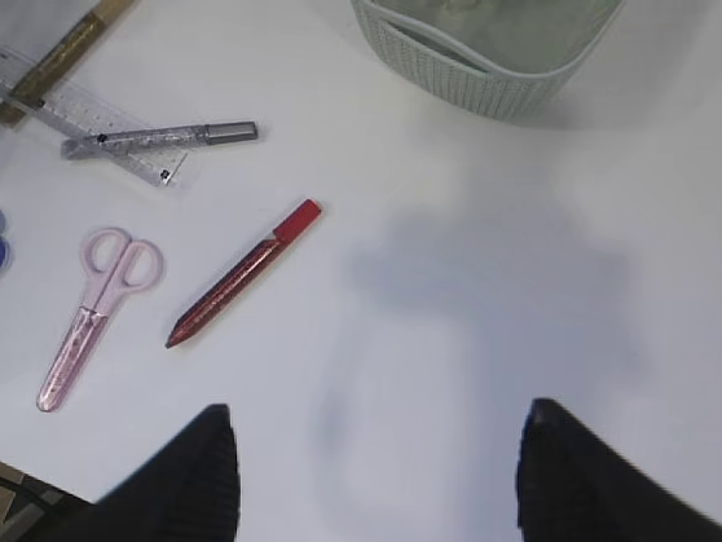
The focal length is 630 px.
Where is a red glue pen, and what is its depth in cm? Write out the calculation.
Location: (243, 274)
Endpoints: (166, 346), (318, 203)
Apparent size = √((318 - 166)² + (346 - 203)²) = 209 px
True size ≈ 13.1 cm
Depth = focal length · true size / apparent size = 630 · 13.1 / 209 = 39.5 cm
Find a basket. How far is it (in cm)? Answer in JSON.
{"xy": [483, 65], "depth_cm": 33.7}
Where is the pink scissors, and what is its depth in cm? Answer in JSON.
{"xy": [92, 312], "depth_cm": 41.3}
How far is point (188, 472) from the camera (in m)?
0.092
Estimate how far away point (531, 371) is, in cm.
39.8
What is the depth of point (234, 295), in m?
0.408
